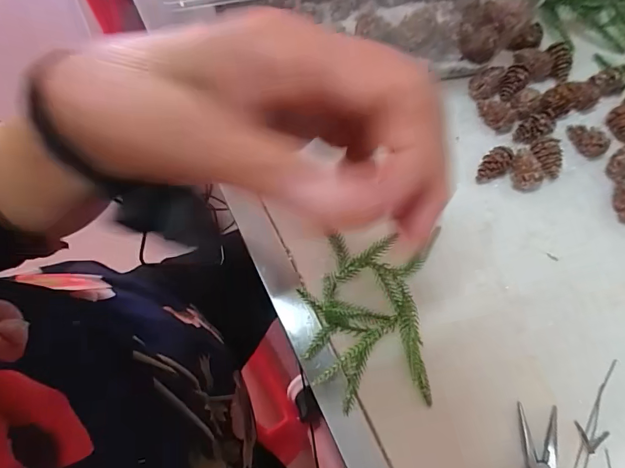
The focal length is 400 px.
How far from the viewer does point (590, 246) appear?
33.5 cm

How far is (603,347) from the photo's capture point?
31.1 cm

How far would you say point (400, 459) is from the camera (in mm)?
293

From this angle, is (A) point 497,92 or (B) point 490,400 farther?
(A) point 497,92

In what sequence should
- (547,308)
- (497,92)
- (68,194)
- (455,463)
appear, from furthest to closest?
1. (497,92)
2. (547,308)
3. (455,463)
4. (68,194)

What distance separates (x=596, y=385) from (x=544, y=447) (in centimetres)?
6.3

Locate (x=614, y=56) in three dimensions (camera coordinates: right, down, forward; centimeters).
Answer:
(28.6, -16.8, 38.1)

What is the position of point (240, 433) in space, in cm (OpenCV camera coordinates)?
(-6.6, 18.1, 36.5)

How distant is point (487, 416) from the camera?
299mm

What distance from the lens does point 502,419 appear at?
29.7cm

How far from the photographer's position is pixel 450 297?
1.073 feet

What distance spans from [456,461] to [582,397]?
106 millimetres

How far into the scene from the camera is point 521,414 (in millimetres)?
296

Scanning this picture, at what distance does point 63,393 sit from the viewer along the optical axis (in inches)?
9.05

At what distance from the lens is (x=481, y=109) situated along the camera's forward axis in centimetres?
35.9

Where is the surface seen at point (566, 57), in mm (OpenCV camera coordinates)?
(227, -158, 358)

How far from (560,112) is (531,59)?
0.06 m

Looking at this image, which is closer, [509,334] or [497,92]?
[509,334]

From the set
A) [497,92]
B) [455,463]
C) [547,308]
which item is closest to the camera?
[455,463]

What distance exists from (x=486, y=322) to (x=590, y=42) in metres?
0.29

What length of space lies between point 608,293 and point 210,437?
336mm

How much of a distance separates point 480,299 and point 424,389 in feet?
0.28
